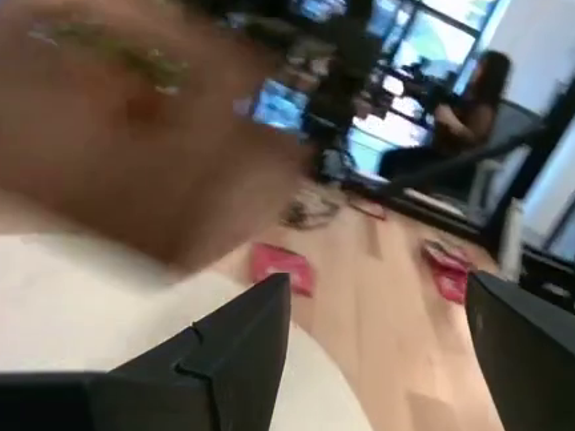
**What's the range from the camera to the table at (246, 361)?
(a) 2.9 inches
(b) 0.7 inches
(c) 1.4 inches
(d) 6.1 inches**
a

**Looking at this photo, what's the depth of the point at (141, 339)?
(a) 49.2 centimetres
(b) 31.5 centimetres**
b

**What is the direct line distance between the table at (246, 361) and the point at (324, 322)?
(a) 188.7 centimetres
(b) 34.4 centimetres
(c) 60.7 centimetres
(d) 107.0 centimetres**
b

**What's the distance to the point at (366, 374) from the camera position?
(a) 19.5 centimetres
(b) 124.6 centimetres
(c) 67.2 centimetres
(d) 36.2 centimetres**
d

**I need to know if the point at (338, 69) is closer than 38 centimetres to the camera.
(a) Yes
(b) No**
a

